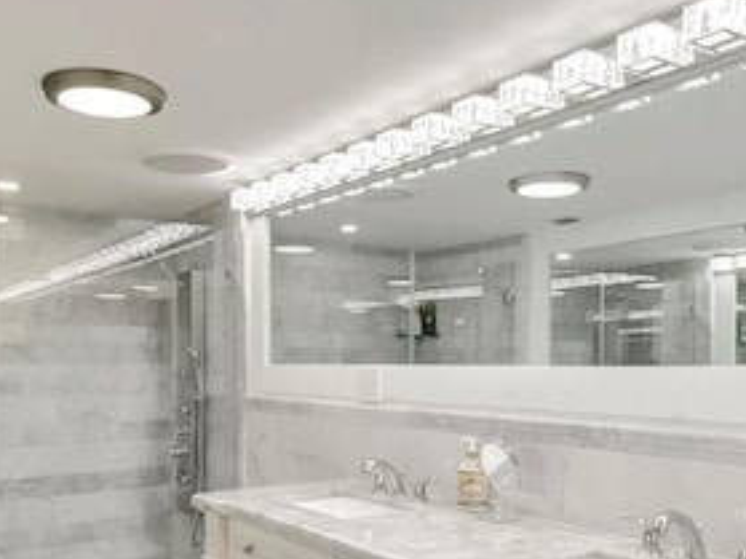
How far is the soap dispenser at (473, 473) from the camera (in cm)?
222.1
